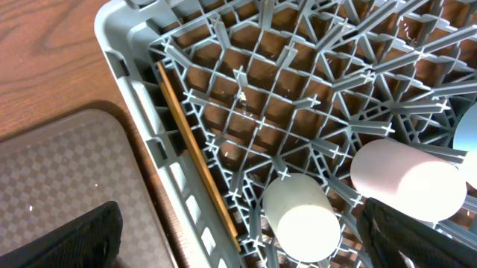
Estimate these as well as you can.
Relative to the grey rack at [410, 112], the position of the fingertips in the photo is lower.
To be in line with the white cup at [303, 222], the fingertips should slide 6.1 cm to the right.
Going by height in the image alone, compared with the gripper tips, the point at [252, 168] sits higher.
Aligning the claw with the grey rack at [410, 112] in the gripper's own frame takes 19.4 cm to the right and 2.0 cm down.
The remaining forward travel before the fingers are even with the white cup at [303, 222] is 9.4 cm.
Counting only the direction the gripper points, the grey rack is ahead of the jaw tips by 18.4 cm.
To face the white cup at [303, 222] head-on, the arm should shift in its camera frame down.
